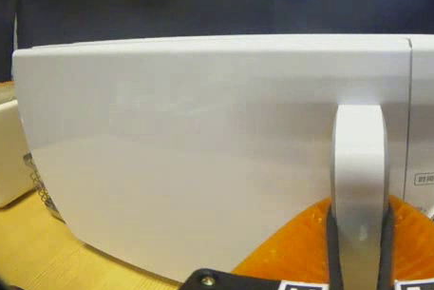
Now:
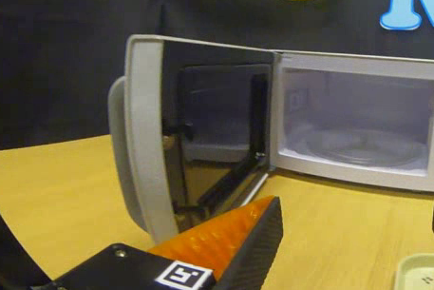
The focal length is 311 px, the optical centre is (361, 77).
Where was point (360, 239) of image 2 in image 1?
out of view
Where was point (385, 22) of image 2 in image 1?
out of view
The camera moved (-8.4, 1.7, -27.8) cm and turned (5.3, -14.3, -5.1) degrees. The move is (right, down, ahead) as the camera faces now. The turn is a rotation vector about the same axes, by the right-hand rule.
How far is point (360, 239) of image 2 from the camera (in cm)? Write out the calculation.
Match in image 1: out of view, so can't triangulate
Estimated depth ≈ 32.2 cm
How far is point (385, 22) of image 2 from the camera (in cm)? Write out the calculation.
Match in image 1: out of view, so can't triangulate
Estimated depth ≈ 81.4 cm
